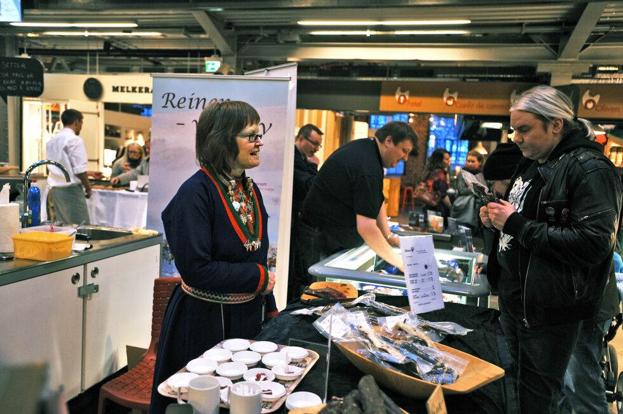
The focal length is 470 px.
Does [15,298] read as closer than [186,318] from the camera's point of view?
No

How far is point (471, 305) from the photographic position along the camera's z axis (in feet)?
7.02

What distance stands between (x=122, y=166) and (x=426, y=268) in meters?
6.56

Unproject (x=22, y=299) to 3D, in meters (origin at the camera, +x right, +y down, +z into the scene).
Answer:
(-1.41, 0.45, 2.31)

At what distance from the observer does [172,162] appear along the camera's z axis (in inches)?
149

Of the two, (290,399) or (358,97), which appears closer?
(290,399)

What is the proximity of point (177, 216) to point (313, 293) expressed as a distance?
70cm

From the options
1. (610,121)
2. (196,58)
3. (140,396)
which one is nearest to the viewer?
(140,396)

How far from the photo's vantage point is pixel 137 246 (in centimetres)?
322

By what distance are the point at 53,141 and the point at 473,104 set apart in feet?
20.1

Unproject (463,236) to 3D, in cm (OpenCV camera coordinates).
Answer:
(128, 25, 397)

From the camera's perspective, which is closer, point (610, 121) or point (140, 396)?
point (140, 396)

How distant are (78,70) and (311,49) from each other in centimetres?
760

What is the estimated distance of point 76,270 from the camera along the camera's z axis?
2648mm

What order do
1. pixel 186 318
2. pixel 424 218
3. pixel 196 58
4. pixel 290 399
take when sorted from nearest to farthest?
pixel 290 399 → pixel 186 318 → pixel 424 218 → pixel 196 58

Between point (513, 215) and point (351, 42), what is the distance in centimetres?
634

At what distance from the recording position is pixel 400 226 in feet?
16.3

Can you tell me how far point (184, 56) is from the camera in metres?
9.40

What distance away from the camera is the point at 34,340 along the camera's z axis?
2.41 metres

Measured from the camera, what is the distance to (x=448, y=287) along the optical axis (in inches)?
90.0

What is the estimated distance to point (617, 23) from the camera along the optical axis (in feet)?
20.3

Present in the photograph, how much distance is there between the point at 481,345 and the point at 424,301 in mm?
296

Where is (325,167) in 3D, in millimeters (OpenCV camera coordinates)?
(100, -278, 3295)
